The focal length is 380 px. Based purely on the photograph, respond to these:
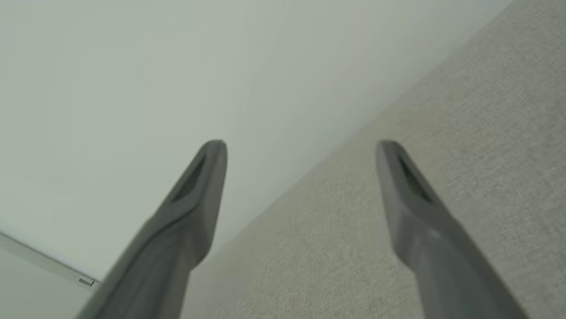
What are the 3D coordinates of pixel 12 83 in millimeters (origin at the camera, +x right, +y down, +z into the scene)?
(-522, -147, 720)

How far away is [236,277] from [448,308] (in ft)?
1.514

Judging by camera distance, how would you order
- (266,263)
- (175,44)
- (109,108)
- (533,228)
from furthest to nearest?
(109,108), (175,44), (266,263), (533,228)

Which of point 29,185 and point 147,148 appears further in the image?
point 29,185

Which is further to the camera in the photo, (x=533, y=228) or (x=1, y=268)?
(x=1, y=268)

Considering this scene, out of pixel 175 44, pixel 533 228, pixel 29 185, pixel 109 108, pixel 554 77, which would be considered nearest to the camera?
pixel 533 228

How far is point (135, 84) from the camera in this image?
69.3cm

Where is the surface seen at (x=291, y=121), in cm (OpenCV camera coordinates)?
(1.6, -7.1, 70.0)

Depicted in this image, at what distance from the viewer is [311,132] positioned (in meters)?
0.710

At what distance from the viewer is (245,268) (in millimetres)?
495

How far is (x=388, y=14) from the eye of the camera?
0.565 m

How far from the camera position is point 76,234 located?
3.165 ft

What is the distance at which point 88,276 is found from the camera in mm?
1061

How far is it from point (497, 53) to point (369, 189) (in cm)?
17.2

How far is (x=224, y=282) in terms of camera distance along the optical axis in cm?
52.4

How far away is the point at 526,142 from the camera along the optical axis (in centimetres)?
24.3

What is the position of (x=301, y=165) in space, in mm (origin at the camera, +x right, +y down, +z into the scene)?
(37, 10, 758)

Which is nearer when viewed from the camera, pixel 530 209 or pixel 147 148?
pixel 530 209

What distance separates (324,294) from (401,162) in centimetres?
25.8

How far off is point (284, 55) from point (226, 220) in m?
0.421

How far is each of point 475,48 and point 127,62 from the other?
1.860ft

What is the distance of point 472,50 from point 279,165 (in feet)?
1.517

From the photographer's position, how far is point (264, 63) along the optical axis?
63.6 cm
